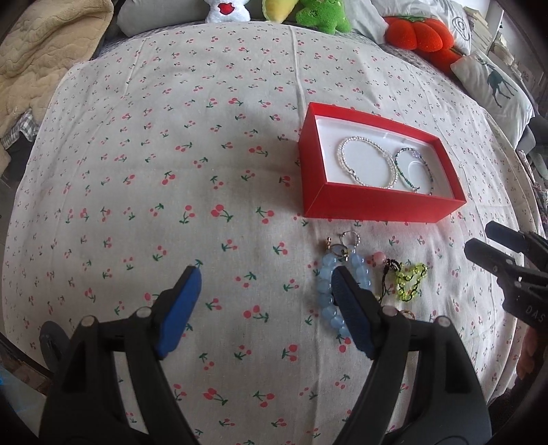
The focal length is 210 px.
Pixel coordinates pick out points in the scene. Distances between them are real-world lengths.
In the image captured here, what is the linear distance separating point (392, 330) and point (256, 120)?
0.227 m

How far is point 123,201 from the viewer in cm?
16.8

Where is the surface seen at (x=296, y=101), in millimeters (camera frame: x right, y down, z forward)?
(41, -146, 239)

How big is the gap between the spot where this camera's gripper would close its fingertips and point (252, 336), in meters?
0.054

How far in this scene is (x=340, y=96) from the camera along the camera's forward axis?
9.83 inches

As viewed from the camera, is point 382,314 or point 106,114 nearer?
point 382,314

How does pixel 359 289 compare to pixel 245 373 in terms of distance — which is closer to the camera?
pixel 359 289

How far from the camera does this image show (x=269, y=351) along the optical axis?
0.131 metres

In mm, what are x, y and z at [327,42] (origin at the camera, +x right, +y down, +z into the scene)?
(120, -330, 288)

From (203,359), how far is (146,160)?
19.2cm

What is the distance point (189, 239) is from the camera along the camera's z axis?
0.159m

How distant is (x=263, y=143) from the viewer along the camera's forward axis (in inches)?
8.12

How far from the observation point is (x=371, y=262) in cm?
16.9

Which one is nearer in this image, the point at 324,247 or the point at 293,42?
the point at 324,247

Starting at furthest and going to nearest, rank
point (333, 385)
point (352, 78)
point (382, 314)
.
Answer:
point (352, 78)
point (333, 385)
point (382, 314)

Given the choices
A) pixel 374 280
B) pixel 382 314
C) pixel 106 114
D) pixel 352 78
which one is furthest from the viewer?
pixel 352 78

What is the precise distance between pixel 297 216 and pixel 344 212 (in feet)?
0.135

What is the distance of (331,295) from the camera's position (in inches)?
5.98

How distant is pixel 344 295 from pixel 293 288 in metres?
0.066

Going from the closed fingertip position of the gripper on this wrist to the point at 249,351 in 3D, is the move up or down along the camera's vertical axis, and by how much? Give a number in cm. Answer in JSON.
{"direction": "down", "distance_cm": 6.4}

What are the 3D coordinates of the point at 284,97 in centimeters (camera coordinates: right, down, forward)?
(2.5, -15.3, 24.1)

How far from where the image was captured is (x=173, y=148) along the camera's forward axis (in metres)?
0.198

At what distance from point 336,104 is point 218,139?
15.9 cm

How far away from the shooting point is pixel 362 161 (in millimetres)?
173

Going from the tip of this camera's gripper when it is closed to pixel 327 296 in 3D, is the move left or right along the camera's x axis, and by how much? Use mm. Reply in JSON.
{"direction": "right", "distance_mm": 49}

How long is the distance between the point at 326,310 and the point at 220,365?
0.300 ft

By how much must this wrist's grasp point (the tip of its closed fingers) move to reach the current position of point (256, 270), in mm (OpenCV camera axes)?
(-6, 7, 24)
